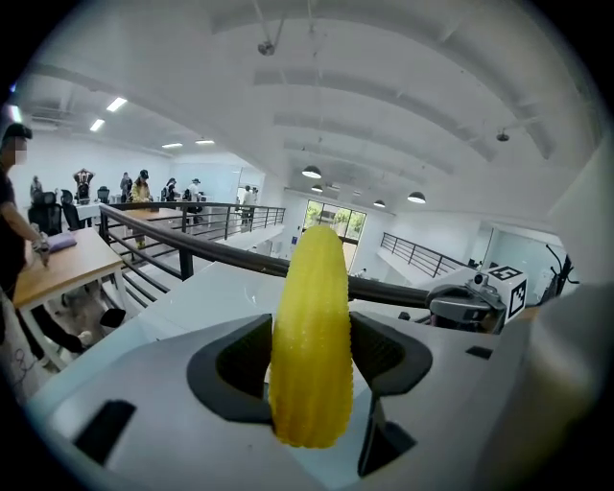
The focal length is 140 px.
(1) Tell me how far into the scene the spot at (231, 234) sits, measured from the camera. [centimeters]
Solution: Approx. 362.7 cm.
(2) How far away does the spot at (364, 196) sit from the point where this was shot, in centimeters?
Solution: Approx. 660.7 cm.
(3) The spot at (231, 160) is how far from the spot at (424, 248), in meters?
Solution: Approx. 7.165 m.
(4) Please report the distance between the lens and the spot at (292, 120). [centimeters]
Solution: Approx. 302.7 cm.
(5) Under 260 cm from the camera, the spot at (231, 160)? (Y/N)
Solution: N.
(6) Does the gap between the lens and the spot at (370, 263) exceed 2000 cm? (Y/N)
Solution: N.
